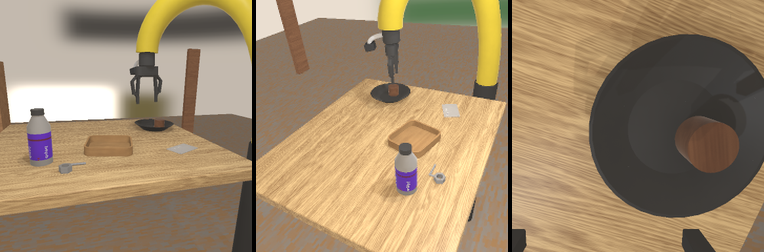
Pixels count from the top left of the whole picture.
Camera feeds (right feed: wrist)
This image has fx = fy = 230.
Input: Estimate the sideways and vertical offset of the cylinder from the gripper's line of sight.
Output: Right: 3.2 inches; up: 1.1 inches
Input: I'm trying to aim at the plate — tell me the sideways and up/down shift.
Output: Right: 1.7 inches; up: 1.9 inches
